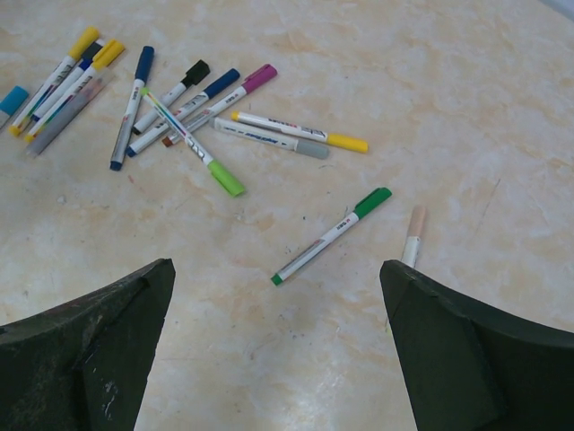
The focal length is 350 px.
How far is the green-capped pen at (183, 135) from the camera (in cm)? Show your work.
Physical size ≈ 14.0 cm
Opposite edges: (140, 91), (240, 193)
Size in the image = √((240 - 140)² + (193 - 91)²) = 143 px
Distance from the camera = focal length × physical size / size in the image = 350 × 14.0 / 143 = 34.3 cm
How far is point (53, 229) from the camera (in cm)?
32.8
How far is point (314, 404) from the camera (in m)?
0.297
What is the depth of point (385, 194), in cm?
33.7
